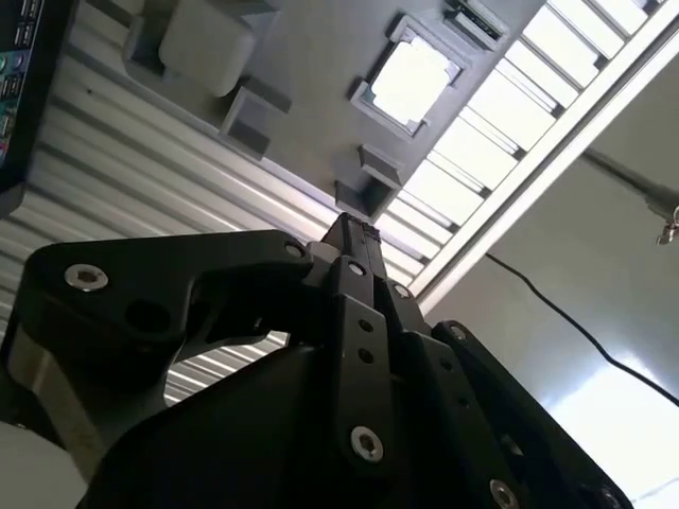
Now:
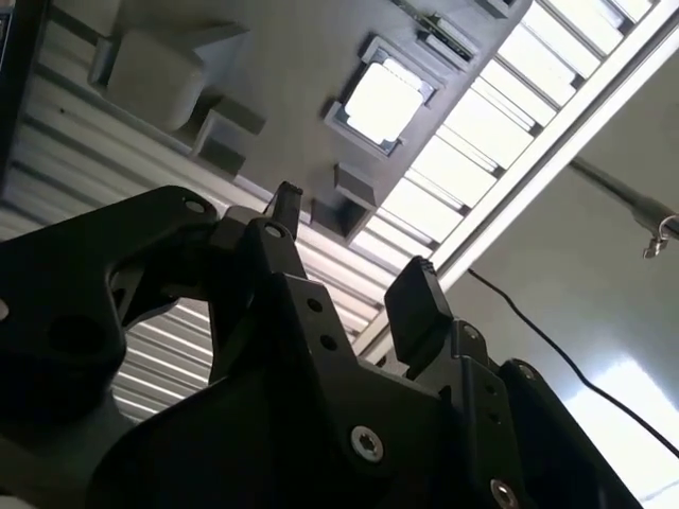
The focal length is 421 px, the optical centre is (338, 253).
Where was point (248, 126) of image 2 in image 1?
[279, 105]
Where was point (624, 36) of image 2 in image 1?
[648, 16]
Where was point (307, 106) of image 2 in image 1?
[333, 86]
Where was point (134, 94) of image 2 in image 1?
[186, 58]
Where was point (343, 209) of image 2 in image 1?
[365, 192]
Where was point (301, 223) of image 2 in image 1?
[325, 206]
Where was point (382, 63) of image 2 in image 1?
[410, 42]
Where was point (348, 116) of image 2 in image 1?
[374, 95]
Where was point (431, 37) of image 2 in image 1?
[460, 15]
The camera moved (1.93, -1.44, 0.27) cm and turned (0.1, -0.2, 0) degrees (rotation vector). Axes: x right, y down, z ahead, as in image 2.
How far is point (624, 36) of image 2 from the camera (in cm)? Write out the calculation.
In image 1: (648, 16)
Lens distortion: small
With the camera's turn undone = (648, 16) rotated by (-0.1, 0.2, 0) degrees = (650, 16)
Shift in x = 650 - 624 = 26 px
Pixels from centre = 650 - 338 = 312 px
Depth = (focal length * move right - pixels from centre * move ahead) / shift = (421 * 1.93 - 312 * 0.27) / 26 = (812.53 - 84.24) / 26 = 728.29 / 26 = 28.0 cm
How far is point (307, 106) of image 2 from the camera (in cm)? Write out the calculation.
In image 1: (333, 86)
Lens distortion: small
With the camera's turn undone = (333, 86) rotated by (-0.1, 0.2, 0) degrees = (334, 87)
Shift in x = 334 - 307 = 27 px
Pixels from centre = 334 - 338 = -4 px
Depth = (focal length * move right - pixels from centre * move ahead) / shift = (421 * 1.93 - (-4) * 0.27) / 27 = (812.53 - (-1.08)) / 27 = 813.61 / 27 = 30.1 cm
